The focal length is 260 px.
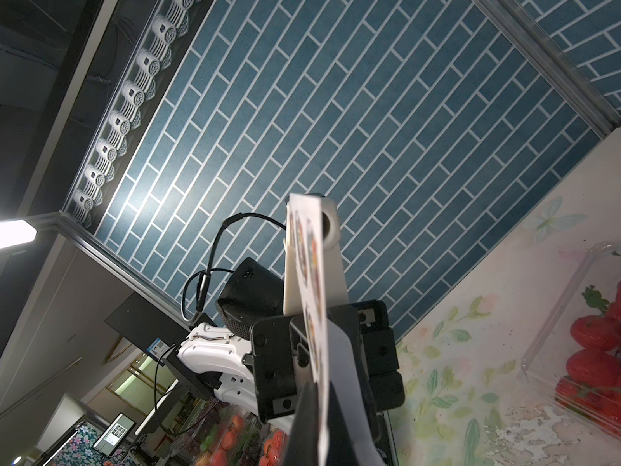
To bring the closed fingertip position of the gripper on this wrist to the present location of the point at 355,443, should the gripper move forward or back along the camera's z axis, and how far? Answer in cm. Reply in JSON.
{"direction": "back", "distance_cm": 2.4}

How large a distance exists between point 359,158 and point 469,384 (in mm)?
483

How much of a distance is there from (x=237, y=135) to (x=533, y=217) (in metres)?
0.70

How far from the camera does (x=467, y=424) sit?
39.5 cm

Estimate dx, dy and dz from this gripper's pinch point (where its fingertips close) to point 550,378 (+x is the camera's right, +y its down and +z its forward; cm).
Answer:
(27.2, 10.1, 19.7)

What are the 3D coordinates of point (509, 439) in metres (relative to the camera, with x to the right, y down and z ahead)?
(0.267, 0.257, 0.339)

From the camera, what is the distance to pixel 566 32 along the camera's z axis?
49.5cm

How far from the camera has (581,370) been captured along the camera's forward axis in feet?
0.88

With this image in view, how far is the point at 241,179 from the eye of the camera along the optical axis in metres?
0.69

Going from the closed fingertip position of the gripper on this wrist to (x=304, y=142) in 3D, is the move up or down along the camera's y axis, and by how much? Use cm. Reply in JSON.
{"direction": "up", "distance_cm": 26.0}

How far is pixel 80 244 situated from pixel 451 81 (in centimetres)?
103.9

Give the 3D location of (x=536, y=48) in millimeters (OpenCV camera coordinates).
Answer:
(456, -346, 534)

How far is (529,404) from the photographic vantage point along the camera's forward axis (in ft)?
1.14

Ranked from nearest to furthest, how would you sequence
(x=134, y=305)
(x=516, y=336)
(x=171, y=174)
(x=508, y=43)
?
1. (x=516, y=336)
2. (x=508, y=43)
3. (x=171, y=174)
4. (x=134, y=305)

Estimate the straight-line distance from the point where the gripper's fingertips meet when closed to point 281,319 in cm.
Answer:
7.6

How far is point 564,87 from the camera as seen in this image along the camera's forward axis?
0.55 meters

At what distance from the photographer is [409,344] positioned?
25.12 inches

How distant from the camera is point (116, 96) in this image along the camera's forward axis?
0.67m

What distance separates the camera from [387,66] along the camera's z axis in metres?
0.60

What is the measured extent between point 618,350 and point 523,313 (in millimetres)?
184

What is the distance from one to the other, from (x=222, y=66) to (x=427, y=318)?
75.6cm

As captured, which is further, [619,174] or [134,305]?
[134,305]

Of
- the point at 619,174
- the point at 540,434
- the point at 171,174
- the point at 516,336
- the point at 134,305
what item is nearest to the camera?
the point at 540,434

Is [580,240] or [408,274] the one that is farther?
[408,274]

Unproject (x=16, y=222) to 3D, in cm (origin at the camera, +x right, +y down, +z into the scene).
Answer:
(-70.0, -2.2, 63.1)

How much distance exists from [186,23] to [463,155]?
70.3cm
